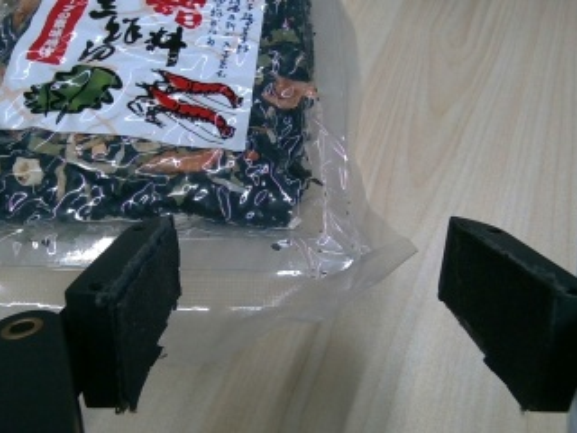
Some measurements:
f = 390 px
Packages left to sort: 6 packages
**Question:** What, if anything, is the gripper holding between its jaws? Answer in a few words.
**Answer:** Nothing is held

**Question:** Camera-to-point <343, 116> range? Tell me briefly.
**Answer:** Its depth is about 17.6 cm.

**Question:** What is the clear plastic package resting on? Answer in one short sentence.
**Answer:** It is lying on a pale surface with a wood grain.

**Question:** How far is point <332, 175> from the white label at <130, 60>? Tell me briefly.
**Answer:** I'd say 9.8 cm.

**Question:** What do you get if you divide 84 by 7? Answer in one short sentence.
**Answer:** Dividing 84 by 7 gives 12.

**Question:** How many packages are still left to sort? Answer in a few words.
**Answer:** 6 packages

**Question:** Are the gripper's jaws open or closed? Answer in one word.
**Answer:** Open

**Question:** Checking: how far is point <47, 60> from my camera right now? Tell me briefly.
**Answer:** 16.1 cm.

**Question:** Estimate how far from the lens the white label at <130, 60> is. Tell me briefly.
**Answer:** Depth: 16.3 cm.

